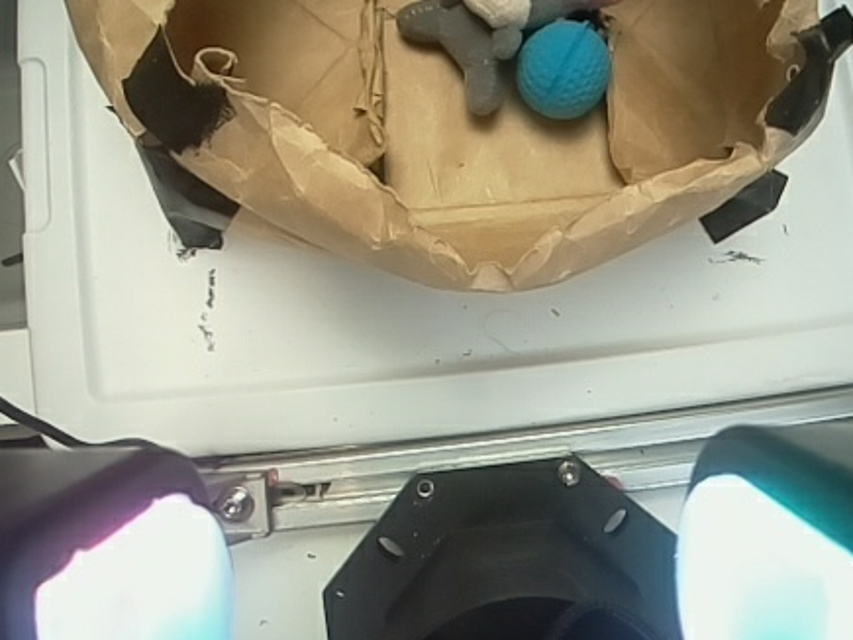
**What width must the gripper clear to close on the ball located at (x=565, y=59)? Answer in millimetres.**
That'd be about 38mm.

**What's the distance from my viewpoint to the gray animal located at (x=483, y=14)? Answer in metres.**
Close to 0.257m.

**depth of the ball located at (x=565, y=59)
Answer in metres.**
That's 0.260m.

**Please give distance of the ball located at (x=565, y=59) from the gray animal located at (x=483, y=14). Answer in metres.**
roughly 0.038m

